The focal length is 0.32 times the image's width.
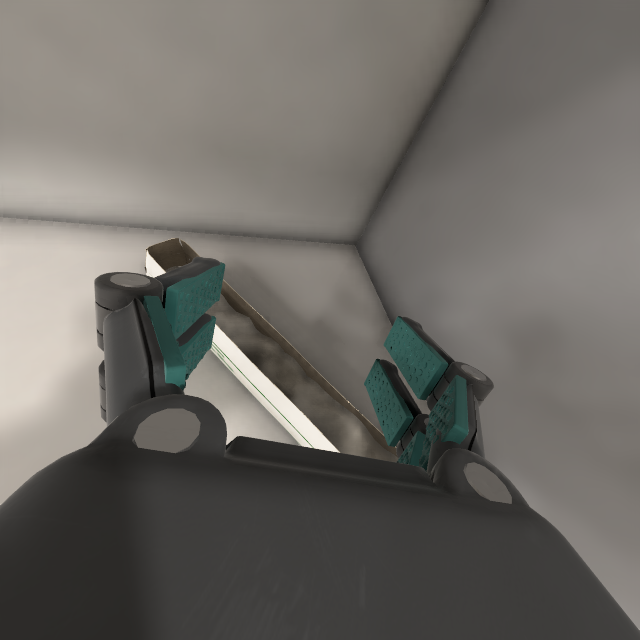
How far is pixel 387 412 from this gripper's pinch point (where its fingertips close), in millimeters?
57

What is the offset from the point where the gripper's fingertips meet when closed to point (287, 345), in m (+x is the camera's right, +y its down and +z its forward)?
(-0.022, 0.014, 0.092)

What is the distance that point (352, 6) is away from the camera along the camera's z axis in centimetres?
18.7

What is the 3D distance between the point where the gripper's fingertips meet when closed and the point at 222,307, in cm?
16.3

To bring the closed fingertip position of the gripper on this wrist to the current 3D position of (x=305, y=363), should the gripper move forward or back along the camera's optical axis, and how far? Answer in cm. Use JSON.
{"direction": "forward", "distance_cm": 8.7}

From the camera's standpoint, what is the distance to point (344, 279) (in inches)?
14.01

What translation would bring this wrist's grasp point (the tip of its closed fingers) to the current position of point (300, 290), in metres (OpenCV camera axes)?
(-0.017, -0.049, 0.189)

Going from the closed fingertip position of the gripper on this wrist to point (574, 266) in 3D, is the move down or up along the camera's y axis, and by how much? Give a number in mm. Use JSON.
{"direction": "up", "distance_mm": 46}

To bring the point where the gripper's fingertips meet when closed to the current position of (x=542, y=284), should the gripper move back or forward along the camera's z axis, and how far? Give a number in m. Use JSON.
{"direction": "forward", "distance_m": 0.051}

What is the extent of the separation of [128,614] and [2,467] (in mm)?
248

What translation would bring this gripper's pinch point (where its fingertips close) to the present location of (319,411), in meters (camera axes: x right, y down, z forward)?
(0.008, 0.074, 0.088)

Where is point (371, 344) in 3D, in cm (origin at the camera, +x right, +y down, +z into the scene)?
(6.6, 3.2, 30.5)

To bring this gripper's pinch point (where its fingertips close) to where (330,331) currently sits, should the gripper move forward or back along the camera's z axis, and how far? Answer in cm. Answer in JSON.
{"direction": "forward", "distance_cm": 16.7}

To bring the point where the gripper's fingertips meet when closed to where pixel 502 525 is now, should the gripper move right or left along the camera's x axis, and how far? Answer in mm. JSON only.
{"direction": "right", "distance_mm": 36}

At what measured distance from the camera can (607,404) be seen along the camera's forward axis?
0.153 metres

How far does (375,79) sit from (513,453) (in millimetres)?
366

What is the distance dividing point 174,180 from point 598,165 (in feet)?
1.170

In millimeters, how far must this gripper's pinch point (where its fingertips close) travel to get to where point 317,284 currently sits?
213

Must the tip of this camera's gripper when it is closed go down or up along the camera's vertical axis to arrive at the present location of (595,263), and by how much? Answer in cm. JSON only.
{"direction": "up", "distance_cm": 4.6}

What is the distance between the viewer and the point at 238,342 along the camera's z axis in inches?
9.14
